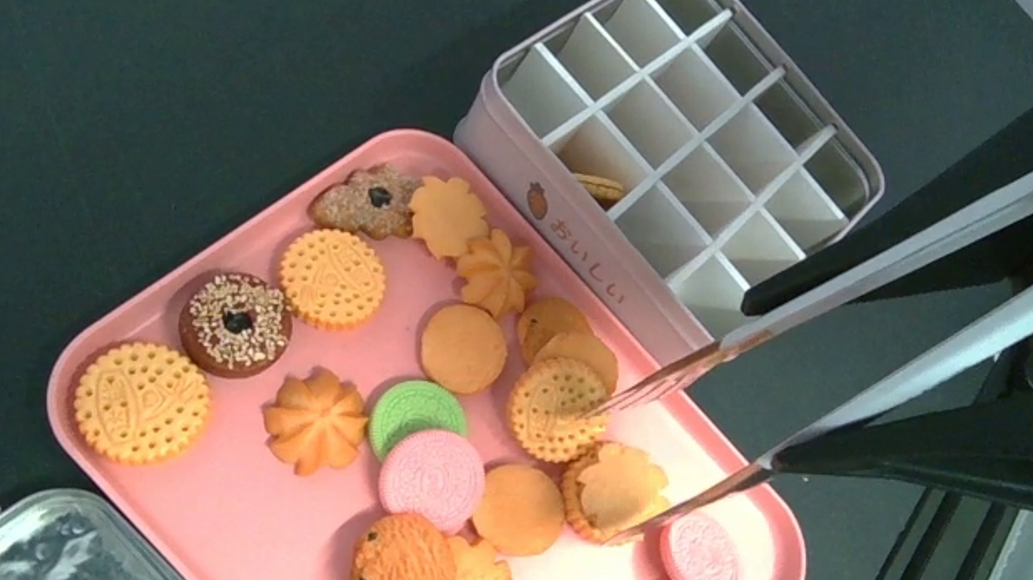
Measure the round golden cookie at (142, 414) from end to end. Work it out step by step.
True size ≈ 4.7 cm
Endpoints: (142, 343), (142, 463)
Size in pixels = 463 − 343 = 120 px
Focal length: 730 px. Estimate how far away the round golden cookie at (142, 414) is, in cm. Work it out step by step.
Distance = focal length × true size ÷ size in pixels = 730 × 4.7 ÷ 120 = 28.6 cm
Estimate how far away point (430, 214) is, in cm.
34.1
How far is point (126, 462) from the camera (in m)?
0.271
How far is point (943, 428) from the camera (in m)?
0.163
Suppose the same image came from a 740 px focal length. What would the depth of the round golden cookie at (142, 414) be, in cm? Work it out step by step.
Distance = focal length × true size ÷ size in pixels = 740 × 4.7 ÷ 120 = 29.0 cm
